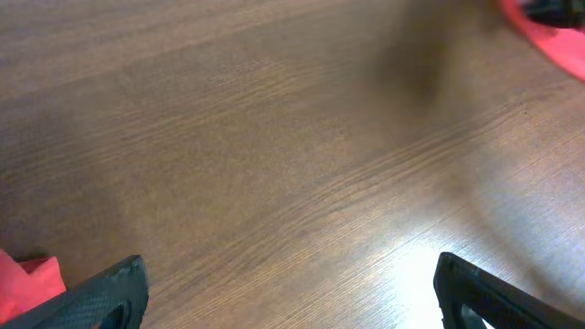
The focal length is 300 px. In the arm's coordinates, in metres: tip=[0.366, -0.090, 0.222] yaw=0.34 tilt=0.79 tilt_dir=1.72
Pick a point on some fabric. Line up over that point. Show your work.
Fabric: at (31, 281)
Going straight down, the gripper lands at: (250, 264)
Gap right in the image ≈ -0.171 m
Gap up in the image ≈ -0.016 m
Image right, in the arm's axes = (cos(yaw), sin(yaw)) = (cos(0.34), sin(0.34)) = (0.943, 0.333)
Image up, in the arm's axes = (-sin(yaw), cos(yaw)) = (-0.333, 0.943)
Move = gap right × image right + gap up × image up = -0.171 × (0.943, 0.333) + (-0.016) × (-0.333, 0.943) = (-0.156, -0.072) m
Target = tip + move = (0.366, -0.090) + (-0.156, -0.072) = (0.210, -0.162) m
Distance to move = √((-0.156)² + (-0.072)²) = 0.172 m
Lined up to begin with (within 0.02 m)? 0.172 ≥ 0.02, so no
